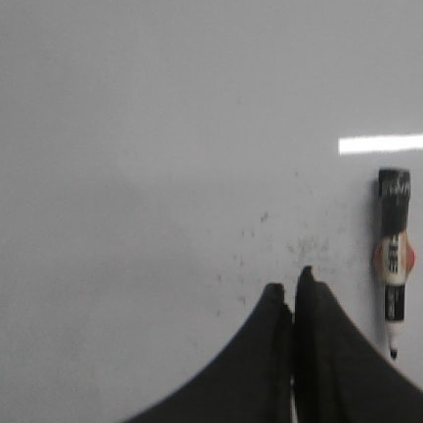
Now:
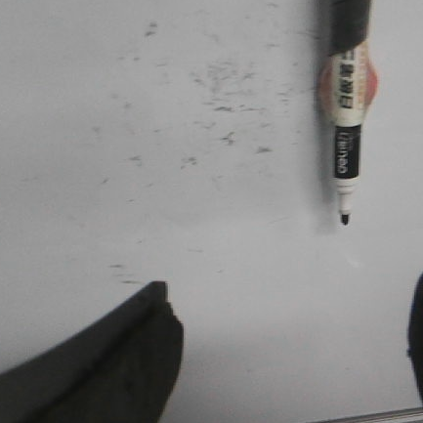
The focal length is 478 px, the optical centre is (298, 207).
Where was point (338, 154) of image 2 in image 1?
[388, 305]
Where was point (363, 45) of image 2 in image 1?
[404, 232]
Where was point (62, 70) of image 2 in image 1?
[205, 239]
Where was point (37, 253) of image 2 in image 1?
[159, 368]
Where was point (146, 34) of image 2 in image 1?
[261, 220]
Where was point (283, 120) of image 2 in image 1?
[347, 279]
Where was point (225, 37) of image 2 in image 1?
[312, 223]
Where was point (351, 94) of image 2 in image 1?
[396, 263]
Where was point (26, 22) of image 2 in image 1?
[190, 210]
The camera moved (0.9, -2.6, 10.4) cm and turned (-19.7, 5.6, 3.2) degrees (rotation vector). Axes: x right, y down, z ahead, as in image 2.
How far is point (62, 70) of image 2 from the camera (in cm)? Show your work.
Same point in image 1: (205, 239)
Lens distortion: small
Without the rotation = (205, 239) rotated by (19.7, -5.6, -3.2) degrees = (148, 77)
Disparity in x = 148 - 62 = 86 px
Pixels from centre = 148 - 298 = -150 px
Depth = (focal length * move right - pixels from centre * move ahead) / disparity = (478 * 0.9 - (-150) * 10.4) / 86 = (430.2 - (-1560)) / 86 = 1990.2 / 86 = 23.1 cm
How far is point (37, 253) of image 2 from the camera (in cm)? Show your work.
Same point in image 1: (159, 368)
Lens distortion: small
Without the rotation = (159, 368) rotated by (19.7, -5.6, -3.2) degrees = (120, 209)
Disparity in x = 120 - 37 = 83 px
Pixels from centre = 120 - 298 = -178 px
Depth = (focal length * move right - pixels from centre * move ahead) / disparity = (478 * 0.9 - (-178) * 10.4) / 83 = (430.2 - (-1851.2)) / 83 = 2281.4 / 83 = 27.5 cm
